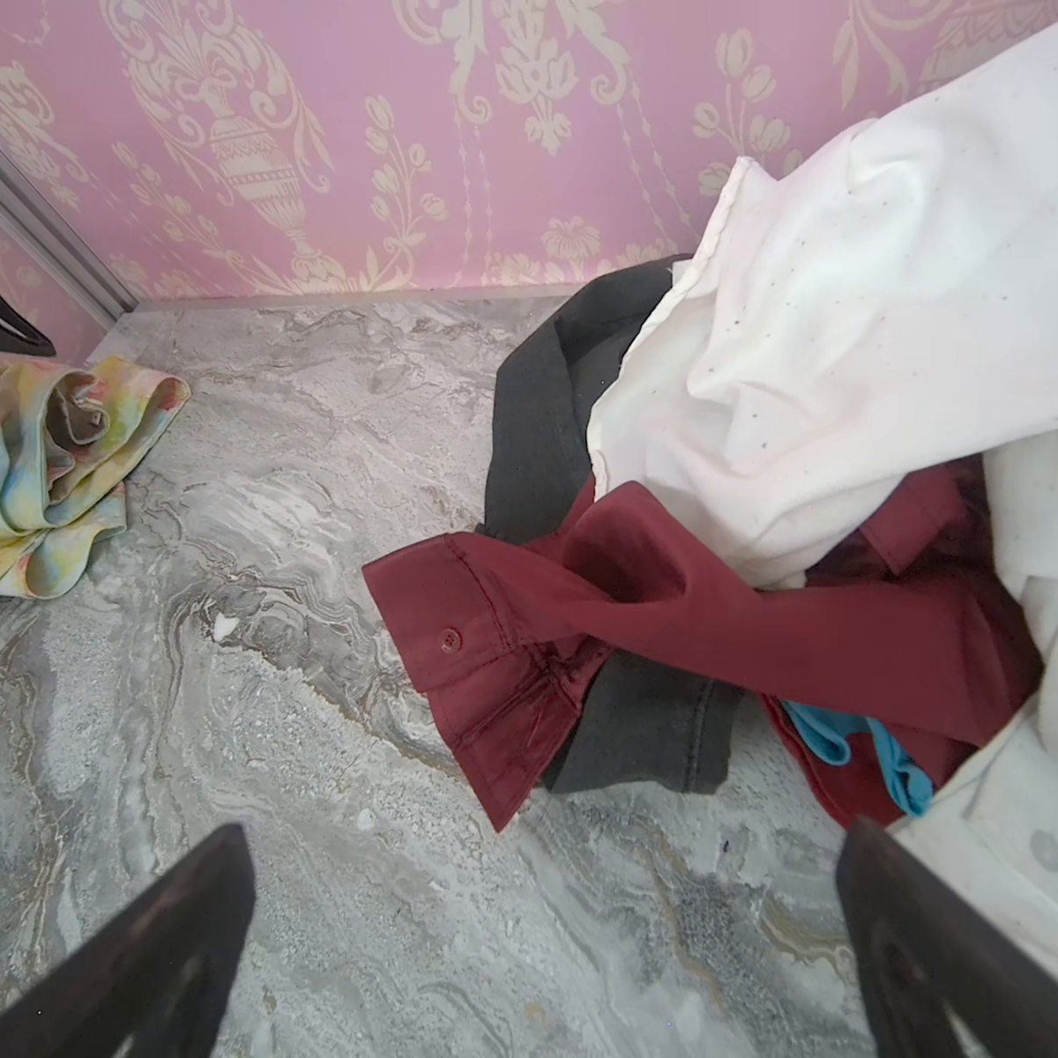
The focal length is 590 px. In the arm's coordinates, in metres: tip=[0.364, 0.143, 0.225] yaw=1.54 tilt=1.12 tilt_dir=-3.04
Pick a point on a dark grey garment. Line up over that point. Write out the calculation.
Dark grey garment: at (655, 725)
Going straight down, the gripper lands at: (657, 935)
Error right in the image: about 0.015 m
Error up in the image: about 0.058 m
Image right, in the arm's axes = (cos(yaw), sin(yaw)) = (cos(1.54), sin(1.54)) = (0.031, 1.000)
Image up, in the arm's axes = (-sin(yaw), cos(yaw)) = (-1.000, 0.031)
Move = error right * image right + error up * image up = 0.015 * (0.031, 1.000) + 0.058 * (-1.000, 0.031) = (-0.058, 0.017) m
Goal = tip + move = (0.364, 0.143) + (-0.058, 0.017) = (0.306, 0.160) m
Distance to move = sqrt((-0.058)^2 + 0.017^2) = 0.060 m
Lined up before the move (within 0.02 m)? 0.060 >= 0.02, so no
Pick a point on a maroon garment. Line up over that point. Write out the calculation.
Maroon garment: at (902, 644)
Going straight down, the gripper lands at: (657, 935)
Error right in the image: about 0.100 m
Error up in the image: about 0.069 m
Image right, in the arm's axes = (cos(yaw), sin(yaw)) = (cos(1.54), sin(1.54)) = (0.031, 1.000)
Image up, in the arm's axes = (-sin(yaw), cos(yaw)) = (-1.000, 0.031)
Move = error right * image right + error up * image up = 0.100 * (0.031, 1.000) + 0.069 * (-1.000, 0.031) = (-0.066, 0.102) m
Goal = tip + move = (0.364, 0.143) + (-0.066, 0.102) = (0.298, 0.245) m
Distance to move = sqrt((-0.066)^2 + 0.102^2) = 0.121 m
Lined up before the move (within 0.02 m)? 0.121 >= 0.02, so no
